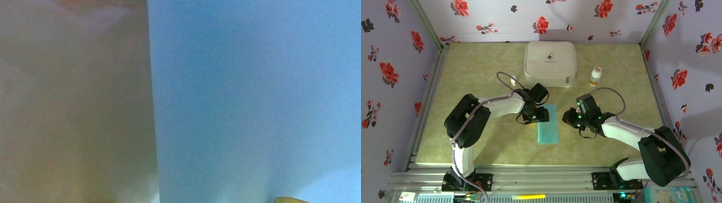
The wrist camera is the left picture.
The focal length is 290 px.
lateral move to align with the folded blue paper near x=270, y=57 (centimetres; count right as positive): 2
